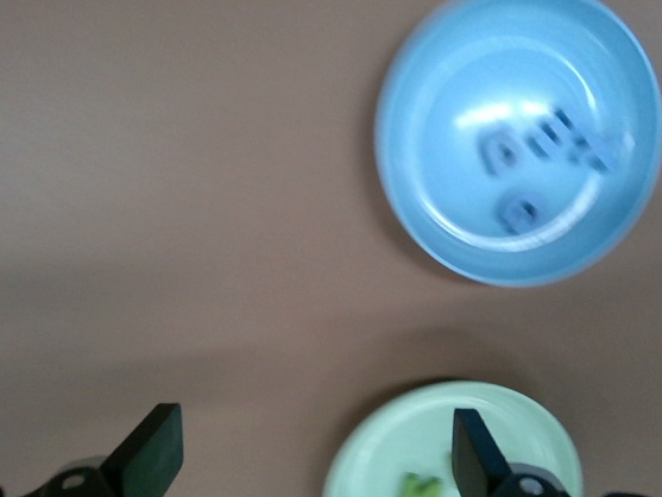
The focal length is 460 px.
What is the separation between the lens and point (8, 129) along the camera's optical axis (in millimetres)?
310

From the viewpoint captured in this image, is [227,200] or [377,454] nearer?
[227,200]

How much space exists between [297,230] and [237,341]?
9.4 cm

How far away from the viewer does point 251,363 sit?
34.3 cm

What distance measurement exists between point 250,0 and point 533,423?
0.368 metres

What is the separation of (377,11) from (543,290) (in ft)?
0.780

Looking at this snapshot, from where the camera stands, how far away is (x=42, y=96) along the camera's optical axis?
0.308 meters

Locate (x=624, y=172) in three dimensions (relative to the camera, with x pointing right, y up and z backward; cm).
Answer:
(21.2, 5.5, -32.4)

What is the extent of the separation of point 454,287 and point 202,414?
212 mm

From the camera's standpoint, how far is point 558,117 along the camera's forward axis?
1.063ft

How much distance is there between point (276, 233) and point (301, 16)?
14.8cm

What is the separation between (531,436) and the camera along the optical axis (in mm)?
354

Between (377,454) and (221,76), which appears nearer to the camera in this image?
(221,76)

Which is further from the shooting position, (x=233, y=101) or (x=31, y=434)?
(x=31, y=434)

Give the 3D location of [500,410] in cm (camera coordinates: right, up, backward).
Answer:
(13.2, -12.6, -35.1)

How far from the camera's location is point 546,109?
324 mm

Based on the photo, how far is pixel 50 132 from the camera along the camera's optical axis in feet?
1.022

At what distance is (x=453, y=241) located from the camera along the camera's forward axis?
12.83 inches

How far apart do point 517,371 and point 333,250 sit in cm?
17.6

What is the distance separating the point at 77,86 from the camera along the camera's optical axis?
0.309 meters

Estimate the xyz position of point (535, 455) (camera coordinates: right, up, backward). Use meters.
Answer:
(0.164, -0.166, -0.358)
